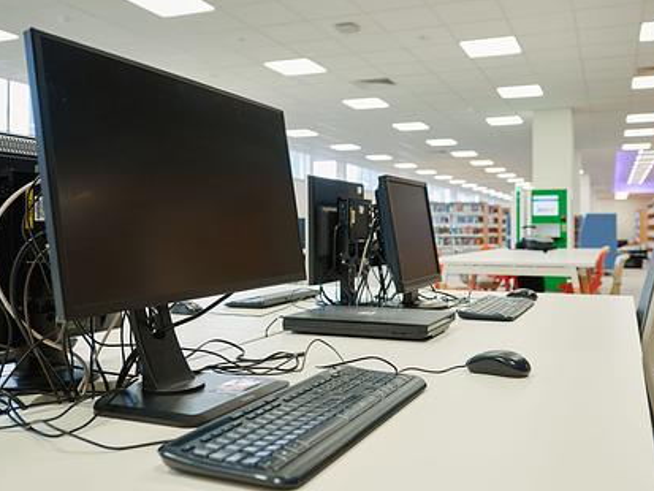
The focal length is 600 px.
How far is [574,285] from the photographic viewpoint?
15.6ft

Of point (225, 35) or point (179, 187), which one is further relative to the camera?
point (225, 35)

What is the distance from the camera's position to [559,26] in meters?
5.49

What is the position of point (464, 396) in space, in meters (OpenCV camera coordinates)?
(0.23, 0.25, 0.99)

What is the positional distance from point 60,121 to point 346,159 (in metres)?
14.6

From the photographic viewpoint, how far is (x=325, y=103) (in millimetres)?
8976

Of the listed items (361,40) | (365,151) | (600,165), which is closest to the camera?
(361,40)

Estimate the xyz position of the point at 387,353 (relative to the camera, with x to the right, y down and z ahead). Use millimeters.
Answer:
(137, 244, 1349)

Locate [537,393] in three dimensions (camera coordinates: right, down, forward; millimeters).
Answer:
(357, 251, 997)

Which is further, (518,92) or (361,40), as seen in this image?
(518,92)

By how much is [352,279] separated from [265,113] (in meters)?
0.93

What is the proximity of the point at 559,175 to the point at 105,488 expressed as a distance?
9313mm

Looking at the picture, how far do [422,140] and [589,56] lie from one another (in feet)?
19.2

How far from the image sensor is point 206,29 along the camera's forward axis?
590cm

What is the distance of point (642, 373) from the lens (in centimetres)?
112

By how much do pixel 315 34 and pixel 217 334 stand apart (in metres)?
4.88

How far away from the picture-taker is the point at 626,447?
2.41 feet

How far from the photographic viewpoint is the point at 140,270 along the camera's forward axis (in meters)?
0.89

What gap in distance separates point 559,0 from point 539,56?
5.23 feet

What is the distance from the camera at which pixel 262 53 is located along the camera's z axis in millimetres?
6618

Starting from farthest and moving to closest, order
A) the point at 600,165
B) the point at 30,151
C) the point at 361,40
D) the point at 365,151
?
the point at 600,165
the point at 365,151
the point at 361,40
the point at 30,151

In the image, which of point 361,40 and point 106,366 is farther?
point 361,40

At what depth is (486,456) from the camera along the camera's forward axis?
0.72 m
